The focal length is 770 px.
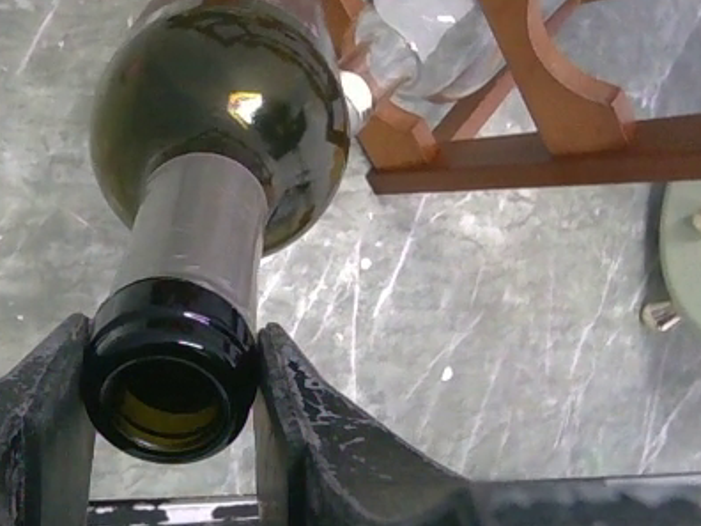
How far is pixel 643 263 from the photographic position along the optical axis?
27.94 inches

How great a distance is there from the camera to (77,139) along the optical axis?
331 millimetres

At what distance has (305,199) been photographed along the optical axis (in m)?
0.206

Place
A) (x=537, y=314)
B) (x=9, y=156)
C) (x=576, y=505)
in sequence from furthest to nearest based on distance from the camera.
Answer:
(x=537, y=314) > (x=9, y=156) > (x=576, y=505)

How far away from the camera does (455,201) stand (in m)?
0.526

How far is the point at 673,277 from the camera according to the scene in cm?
68.0

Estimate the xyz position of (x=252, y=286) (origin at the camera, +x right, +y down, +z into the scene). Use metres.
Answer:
(-0.019, 0.004, 0.144)

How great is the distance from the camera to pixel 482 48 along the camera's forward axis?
0.445m

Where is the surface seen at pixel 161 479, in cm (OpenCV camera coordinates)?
(-2.4, 2.7, 9.5)

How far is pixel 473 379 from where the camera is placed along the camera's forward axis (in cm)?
54.6

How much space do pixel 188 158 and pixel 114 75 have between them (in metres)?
0.039

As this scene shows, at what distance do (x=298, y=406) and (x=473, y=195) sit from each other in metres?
0.448

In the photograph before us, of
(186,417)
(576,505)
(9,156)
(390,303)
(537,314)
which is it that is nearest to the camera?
(576,505)

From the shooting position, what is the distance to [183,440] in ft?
0.278

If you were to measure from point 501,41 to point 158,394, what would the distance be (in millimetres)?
284

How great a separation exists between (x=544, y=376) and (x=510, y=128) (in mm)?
186

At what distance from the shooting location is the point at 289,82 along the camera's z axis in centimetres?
18.8

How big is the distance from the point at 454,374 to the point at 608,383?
0.659 ft

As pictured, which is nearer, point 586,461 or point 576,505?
point 576,505

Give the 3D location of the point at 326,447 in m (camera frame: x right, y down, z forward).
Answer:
(-0.003, 0.021, 0.089)

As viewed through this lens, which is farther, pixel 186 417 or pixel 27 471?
pixel 186 417

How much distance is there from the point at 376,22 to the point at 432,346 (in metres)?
0.209

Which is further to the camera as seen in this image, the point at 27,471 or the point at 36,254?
the point at 36,254
